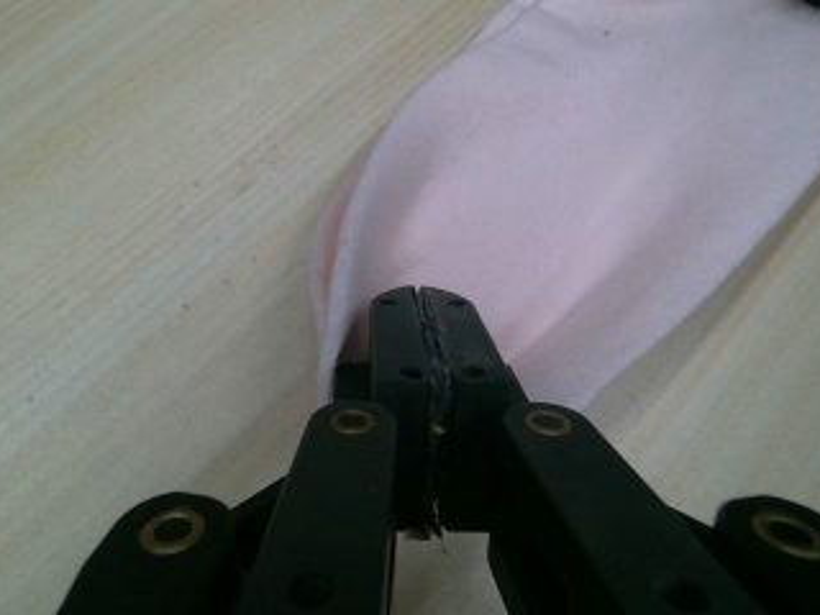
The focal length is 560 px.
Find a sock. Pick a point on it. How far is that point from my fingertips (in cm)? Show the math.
Where the fingertips would meet: at (416, 344), depth ≈ 11.4 cm
Sock: at (595, 165), depth ≈ 11.7 cm
Forward = object depth - fingertip depth = 11.7 - 11.4 = 0.3 cm
Right of the fingertips ≈ 3.8 cm
Down from the fingertips ≈ -3.8 cm
Distance = √(forward² + right² + down²) = √(0.3² + 3.8² + (-3.8)²) = 5.4 cm
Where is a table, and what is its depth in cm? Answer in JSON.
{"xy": [57, 231], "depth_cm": 11.8}
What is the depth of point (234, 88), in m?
0.13
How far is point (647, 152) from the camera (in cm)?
12.0
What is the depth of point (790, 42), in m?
0.14
